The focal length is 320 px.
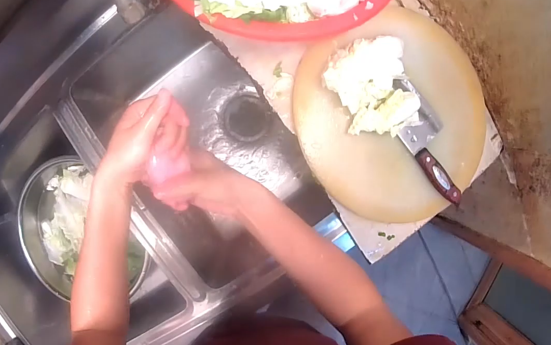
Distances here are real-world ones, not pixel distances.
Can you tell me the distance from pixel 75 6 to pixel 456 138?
0.659 metres

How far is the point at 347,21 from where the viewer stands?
34.5 cm

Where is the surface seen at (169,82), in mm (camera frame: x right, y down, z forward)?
(-265, -235, 763)

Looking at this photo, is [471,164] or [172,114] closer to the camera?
[172,114]

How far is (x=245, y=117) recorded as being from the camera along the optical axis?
0.770m

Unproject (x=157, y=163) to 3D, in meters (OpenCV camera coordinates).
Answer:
(-0.125, -0.011, 0.322)

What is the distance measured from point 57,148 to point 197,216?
15.01 inches

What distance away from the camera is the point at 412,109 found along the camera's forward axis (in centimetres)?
41.7

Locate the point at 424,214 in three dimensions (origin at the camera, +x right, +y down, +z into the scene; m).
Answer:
(0.253, 0.067, 0.494)

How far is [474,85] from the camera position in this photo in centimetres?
46.5

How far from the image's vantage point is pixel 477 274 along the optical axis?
4.424 ft

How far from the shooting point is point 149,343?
52.2 cm

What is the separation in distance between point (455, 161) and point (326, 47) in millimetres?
275

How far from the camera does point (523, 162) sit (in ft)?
1.497

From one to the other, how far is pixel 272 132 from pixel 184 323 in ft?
1.569

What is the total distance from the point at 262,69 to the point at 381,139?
0.670 feet

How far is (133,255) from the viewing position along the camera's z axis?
722mm

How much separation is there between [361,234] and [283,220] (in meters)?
0.192

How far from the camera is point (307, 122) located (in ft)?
1.488
